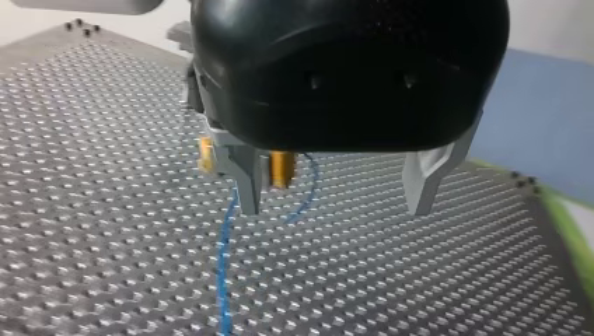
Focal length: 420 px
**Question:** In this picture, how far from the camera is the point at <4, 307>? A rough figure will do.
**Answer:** 30 cm

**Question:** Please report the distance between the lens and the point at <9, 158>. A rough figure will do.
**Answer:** 41 cm

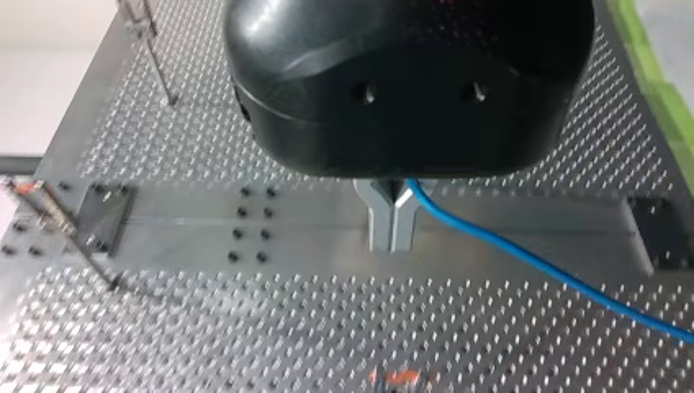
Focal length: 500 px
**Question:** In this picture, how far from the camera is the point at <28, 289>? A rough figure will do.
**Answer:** 51 cm

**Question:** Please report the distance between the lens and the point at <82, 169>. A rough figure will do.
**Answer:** 61 cm

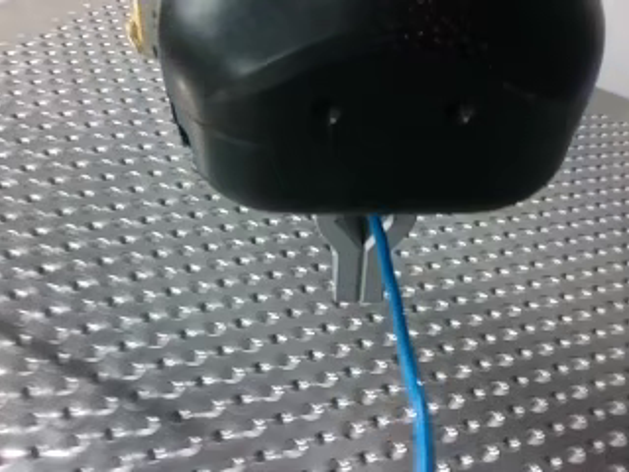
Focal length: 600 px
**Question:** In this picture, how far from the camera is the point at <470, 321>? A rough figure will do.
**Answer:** 34 cm

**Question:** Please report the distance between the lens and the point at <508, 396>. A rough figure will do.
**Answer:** 30 cm

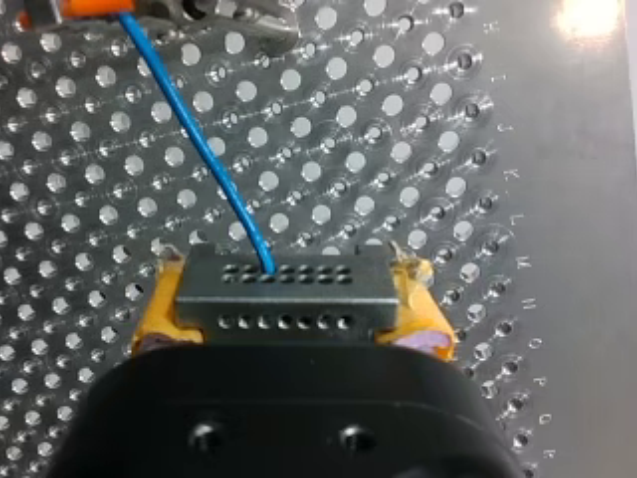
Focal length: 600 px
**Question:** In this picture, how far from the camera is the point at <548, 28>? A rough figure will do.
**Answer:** 27 cm

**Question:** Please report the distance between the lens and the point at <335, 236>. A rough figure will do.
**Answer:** 29 cm

